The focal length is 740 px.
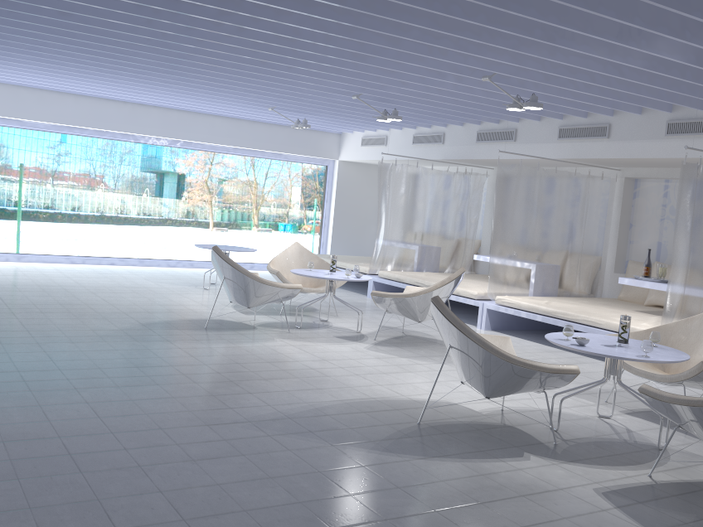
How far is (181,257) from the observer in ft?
43.6

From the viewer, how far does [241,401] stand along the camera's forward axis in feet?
14.5

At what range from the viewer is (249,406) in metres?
4.34

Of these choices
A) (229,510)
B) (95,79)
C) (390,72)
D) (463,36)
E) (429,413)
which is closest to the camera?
(229,510)

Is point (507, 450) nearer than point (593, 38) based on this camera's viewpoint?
Yes

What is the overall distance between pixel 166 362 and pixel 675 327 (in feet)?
12.1

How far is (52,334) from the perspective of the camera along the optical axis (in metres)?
5.77

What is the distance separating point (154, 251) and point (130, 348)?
7.74 m

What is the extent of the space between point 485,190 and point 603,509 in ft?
27.7

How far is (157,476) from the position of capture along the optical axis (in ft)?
10.4

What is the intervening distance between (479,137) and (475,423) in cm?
600

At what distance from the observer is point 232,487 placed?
3.12 meters

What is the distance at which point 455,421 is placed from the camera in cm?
446

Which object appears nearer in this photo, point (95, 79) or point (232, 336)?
point (232, 336)

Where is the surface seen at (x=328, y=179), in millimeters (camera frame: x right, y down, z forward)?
(-402, -1479, 12878)

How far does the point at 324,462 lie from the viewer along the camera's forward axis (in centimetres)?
353

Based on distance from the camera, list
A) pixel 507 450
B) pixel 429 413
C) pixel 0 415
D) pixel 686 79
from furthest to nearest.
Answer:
1. pixel 686 79
2. pixel 429 413
3. pixel 507 450
4. pixel 0 415

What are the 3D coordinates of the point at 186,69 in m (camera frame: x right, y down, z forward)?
(-1.72, -2.03, 7.56)

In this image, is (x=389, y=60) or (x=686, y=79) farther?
(x=389, y=60)

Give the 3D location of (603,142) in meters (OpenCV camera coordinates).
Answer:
(2.77, -1.33, 8.14)

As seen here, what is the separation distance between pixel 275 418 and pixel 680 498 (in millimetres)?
2083

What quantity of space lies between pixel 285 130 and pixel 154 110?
7.33ft

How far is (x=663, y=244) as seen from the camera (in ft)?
29.0
